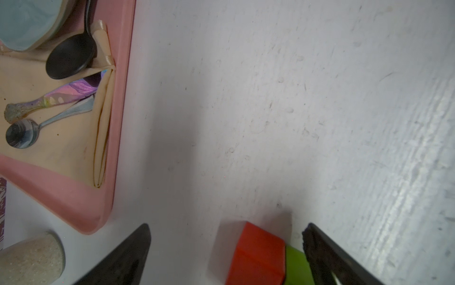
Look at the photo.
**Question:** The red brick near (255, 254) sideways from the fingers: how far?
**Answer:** right 0.7 inches

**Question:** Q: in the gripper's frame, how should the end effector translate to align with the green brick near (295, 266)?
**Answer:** right 1.6 inches, down 0.6 inches

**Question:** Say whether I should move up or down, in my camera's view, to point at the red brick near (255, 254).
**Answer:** down

